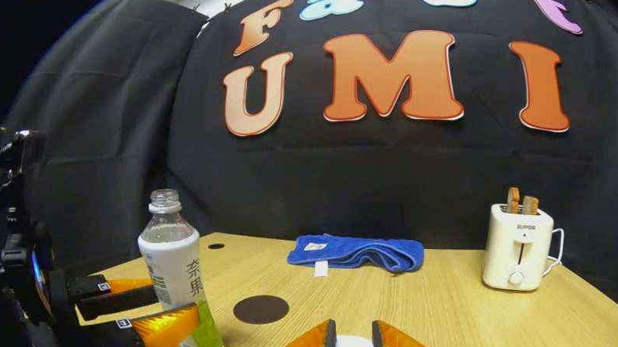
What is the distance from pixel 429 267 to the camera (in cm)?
45.1

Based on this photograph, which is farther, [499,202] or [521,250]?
[499,202]

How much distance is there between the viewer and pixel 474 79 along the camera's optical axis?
0.454 metres

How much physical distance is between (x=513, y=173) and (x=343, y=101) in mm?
473

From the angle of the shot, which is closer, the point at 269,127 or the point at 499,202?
the point at 499,202

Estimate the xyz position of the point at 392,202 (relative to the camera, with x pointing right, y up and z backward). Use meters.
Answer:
(0.206, -0.079, -0.584)

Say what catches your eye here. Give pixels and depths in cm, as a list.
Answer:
- dark coaster (261,309): 33.7 cm

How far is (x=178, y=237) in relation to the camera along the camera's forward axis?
0.622ft

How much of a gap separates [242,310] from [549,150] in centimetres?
74.7

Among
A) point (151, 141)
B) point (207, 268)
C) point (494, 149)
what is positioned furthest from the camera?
point (151, 141)

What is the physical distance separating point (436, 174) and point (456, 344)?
0.432 metres

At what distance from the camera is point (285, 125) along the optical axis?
0.709 metres

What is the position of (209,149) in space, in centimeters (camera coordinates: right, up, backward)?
(-36.9, 11.0, -86.2)

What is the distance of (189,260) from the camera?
0.194m

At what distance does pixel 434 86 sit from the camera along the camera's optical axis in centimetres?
50.8

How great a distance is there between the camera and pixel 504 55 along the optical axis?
1.319 ft

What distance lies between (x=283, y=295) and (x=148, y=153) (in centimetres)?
89.3

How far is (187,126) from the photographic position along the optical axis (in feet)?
3.073
